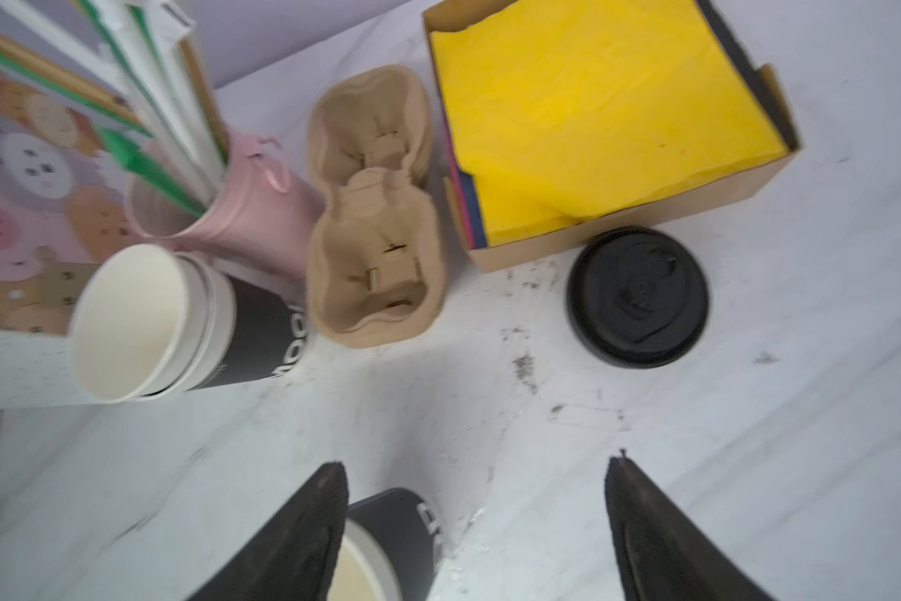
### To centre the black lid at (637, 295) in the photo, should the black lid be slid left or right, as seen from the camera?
left

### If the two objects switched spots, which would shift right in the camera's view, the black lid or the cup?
the cup

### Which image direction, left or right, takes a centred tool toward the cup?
left

